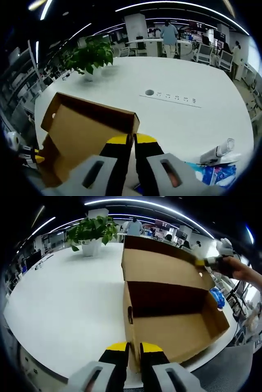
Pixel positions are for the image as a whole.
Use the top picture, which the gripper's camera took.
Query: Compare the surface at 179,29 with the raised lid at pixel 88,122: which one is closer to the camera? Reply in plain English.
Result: Between the surface at 179,29 and the raised lid at pixel 88,122, the one that comes first in depth is the raised lid at pixel 88,122.
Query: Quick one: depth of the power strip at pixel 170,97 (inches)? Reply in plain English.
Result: The distance between the lens and the power strip at pixel 170,97 is 14.4 inches.
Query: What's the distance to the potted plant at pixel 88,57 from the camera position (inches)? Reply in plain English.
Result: The depth of the potted plant at pixel 88,57 is 18.0 inches.
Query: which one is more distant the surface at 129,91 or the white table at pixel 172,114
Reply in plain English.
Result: Of the surface at 129,91 and the white table at pixel 172,114, the more remote from the camera is the surface at 129,91.
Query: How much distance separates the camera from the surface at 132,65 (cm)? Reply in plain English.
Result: The surface at 132,65 appears at a camera distance of 72.1 centimetres.
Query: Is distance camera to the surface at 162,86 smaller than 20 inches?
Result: Yes
